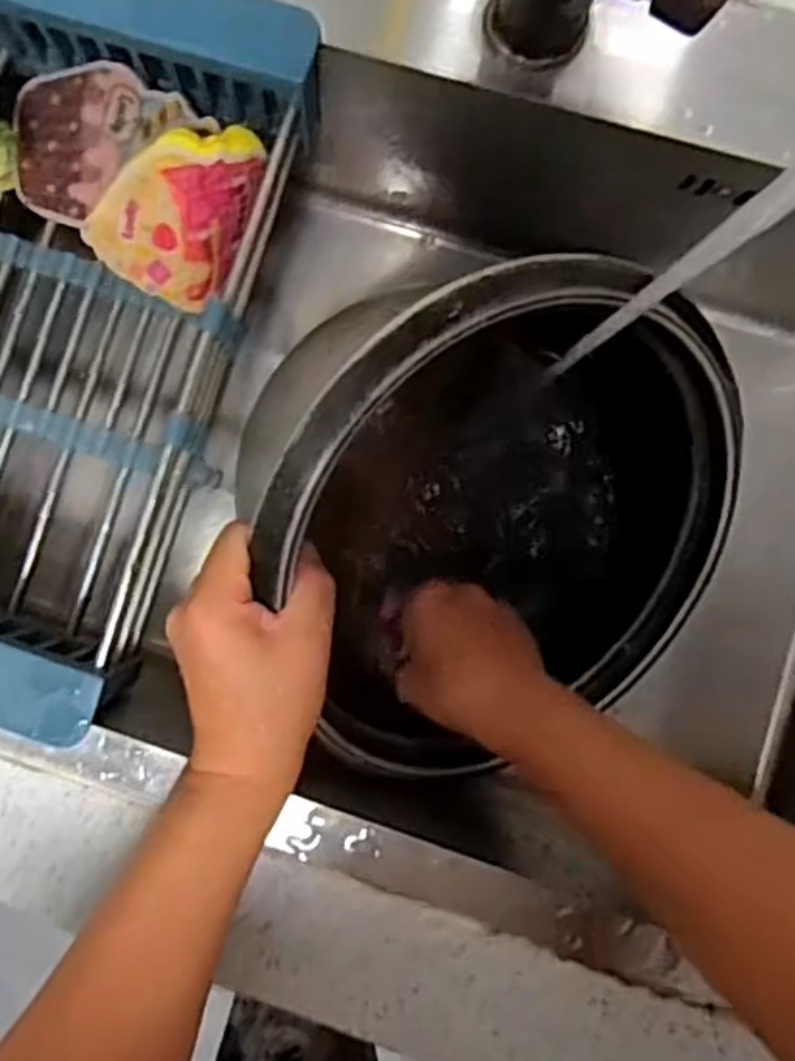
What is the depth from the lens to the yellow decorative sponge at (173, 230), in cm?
47.9
